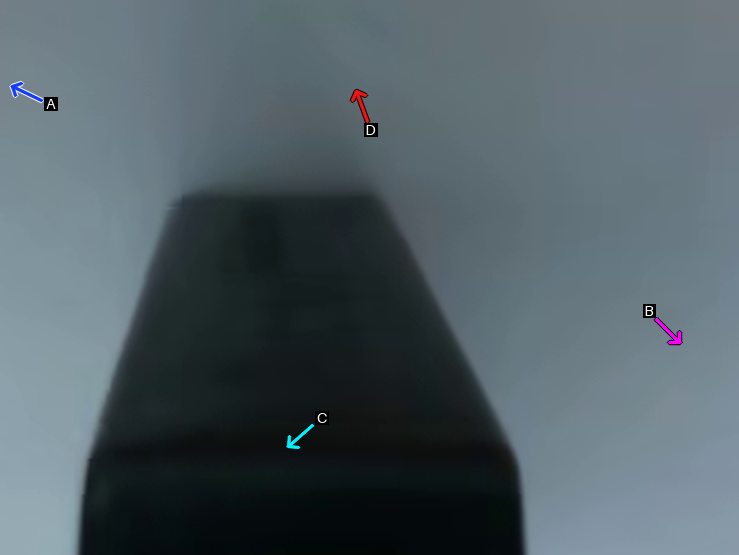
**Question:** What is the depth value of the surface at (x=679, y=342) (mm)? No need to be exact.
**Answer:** 224 millimetres.

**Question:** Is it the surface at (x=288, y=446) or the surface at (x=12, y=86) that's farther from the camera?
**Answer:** The surface at (x=12, y=86).

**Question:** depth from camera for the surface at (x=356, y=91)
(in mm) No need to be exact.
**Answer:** 206 millimetres.

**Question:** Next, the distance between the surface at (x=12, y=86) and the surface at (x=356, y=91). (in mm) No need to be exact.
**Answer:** 52 millimetres.

